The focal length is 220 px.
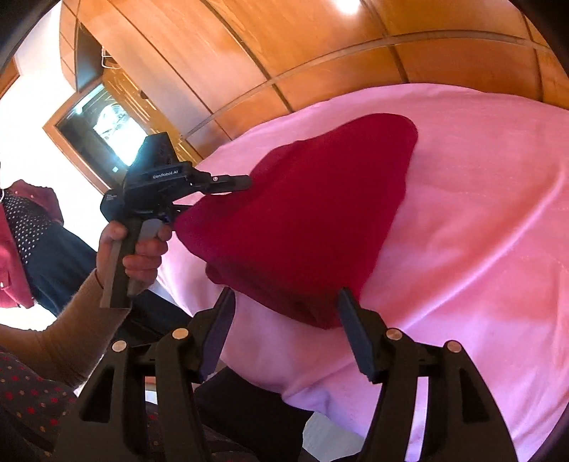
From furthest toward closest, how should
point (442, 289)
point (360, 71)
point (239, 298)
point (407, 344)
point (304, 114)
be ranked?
1. point (304, 114)
2. point (360, 71)
3. point (239, 298)
4. point (442, 289)
5. point (407, 344)

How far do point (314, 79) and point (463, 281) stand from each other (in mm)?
602

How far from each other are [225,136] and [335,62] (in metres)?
0.628

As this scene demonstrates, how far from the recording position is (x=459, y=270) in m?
0.122

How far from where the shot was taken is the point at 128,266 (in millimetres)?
179

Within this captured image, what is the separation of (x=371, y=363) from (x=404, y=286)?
96mm

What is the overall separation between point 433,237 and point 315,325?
0.122 meters

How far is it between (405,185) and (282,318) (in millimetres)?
175

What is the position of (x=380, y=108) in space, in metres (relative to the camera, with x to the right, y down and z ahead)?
(0.198, -0.265, 0.363)

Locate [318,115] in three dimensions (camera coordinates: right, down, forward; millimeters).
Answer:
(85, -303, 483)

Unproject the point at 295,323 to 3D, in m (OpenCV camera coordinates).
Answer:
(0.010, 0.070, 0.169)

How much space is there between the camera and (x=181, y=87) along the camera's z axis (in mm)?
717

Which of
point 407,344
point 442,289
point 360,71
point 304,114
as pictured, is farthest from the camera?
point 304,114

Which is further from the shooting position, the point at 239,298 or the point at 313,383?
the point at 239,298

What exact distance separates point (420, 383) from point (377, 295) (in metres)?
0.076

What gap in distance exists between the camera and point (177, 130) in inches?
40.52

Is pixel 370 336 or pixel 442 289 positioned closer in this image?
pixel 370 336

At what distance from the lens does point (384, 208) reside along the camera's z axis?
175 millimetres

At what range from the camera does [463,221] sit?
0.146 metres

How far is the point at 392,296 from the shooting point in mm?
143

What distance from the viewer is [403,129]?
206 millimetres

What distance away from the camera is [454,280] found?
12.0 cm
